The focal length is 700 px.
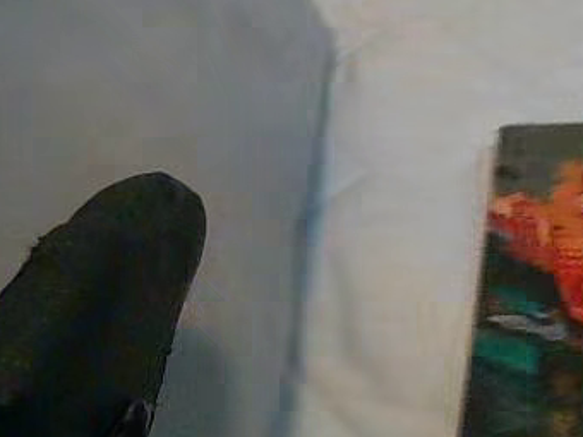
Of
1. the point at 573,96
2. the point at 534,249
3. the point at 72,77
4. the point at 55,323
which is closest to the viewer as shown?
the point at 55,323

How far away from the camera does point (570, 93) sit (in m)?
0.34

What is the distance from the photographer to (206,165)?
0.20 m

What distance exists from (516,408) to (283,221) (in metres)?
0.10

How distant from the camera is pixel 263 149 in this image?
0.23m

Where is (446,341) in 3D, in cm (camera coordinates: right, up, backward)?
(5.9, -4.7, -26.5)

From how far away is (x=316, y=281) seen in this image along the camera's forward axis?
0.971 feet

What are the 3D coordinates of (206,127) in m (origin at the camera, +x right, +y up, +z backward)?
(-0.024, 0.026, -0.202)

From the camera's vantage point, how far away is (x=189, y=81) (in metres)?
0.20

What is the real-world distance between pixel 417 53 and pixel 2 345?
35.7cm

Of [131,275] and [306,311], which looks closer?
[131,275]

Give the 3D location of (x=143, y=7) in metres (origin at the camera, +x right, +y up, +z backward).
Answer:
(-0.042, 0.060, -0.200)

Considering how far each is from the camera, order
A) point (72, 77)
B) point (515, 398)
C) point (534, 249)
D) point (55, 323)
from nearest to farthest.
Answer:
point (55, 323) < point (72, 77) < point (515, 398) < point (534, 249)

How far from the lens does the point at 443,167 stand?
1.074 feet

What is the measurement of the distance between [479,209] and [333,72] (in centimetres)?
13.3

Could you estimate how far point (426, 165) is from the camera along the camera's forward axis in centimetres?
33.0

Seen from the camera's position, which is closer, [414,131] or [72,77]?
[72,77]

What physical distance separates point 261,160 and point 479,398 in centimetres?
11.0

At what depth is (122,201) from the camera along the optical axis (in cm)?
9.3

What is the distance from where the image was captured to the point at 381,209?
1.037 feet

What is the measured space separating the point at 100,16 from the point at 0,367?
0.460ft

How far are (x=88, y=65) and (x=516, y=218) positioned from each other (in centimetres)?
18.8

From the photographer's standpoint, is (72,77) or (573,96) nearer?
(72,77)
